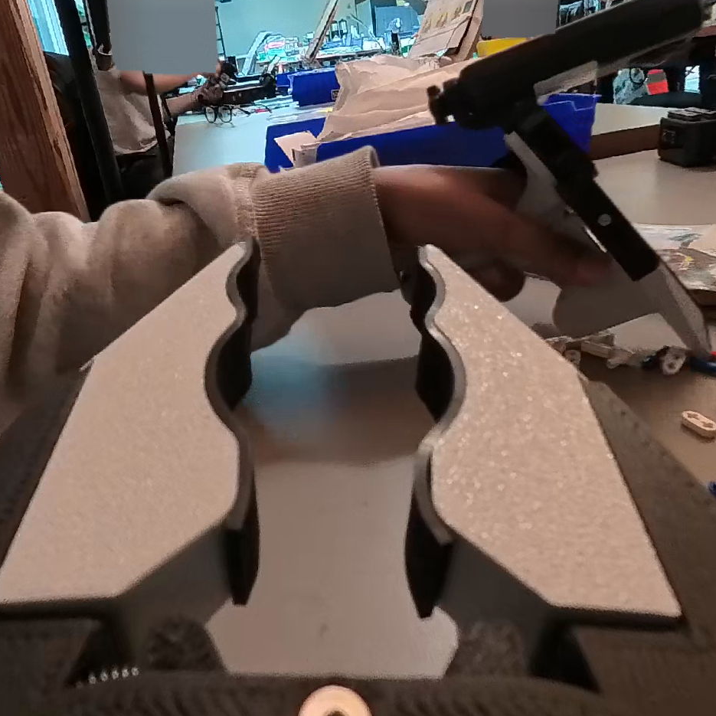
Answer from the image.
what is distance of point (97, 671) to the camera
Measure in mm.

63

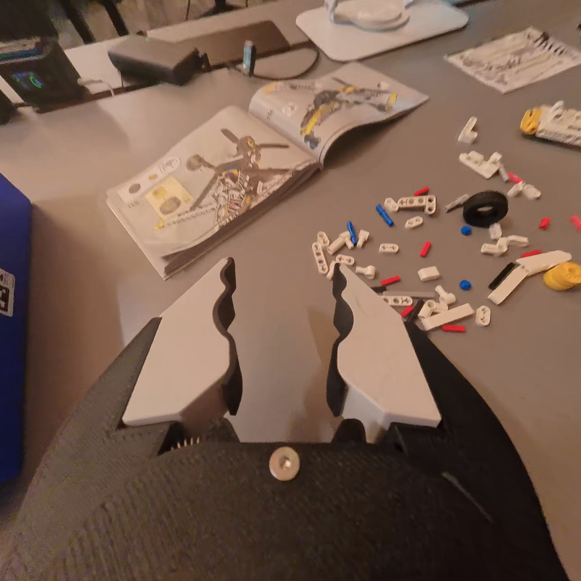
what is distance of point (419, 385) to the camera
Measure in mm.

70

